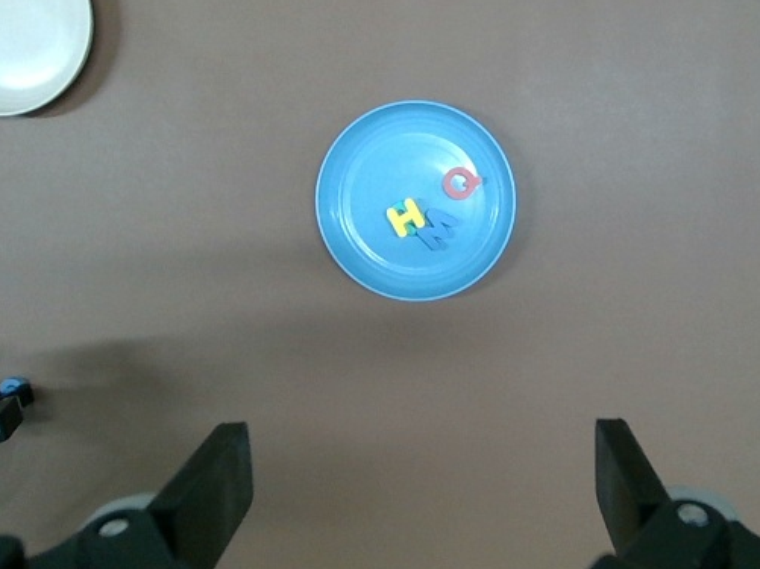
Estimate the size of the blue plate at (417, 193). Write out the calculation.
Real span ≈ 19.7 cm
Edges: (415, 100), (415, 299)
Apparent span = 299 - 100 = 199 px
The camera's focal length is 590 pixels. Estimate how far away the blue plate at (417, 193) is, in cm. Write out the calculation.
Distance = focal length · real span / apparent span = 590 · 19.7 / 199 = 58.4 cm
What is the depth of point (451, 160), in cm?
59.1
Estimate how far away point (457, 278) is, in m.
0.588
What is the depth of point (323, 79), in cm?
60.0
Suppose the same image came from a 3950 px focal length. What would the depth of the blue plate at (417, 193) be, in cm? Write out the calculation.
Distance = focal length · real span / apparent span = 3950 · 19.7 / 199 = 391.0 cm
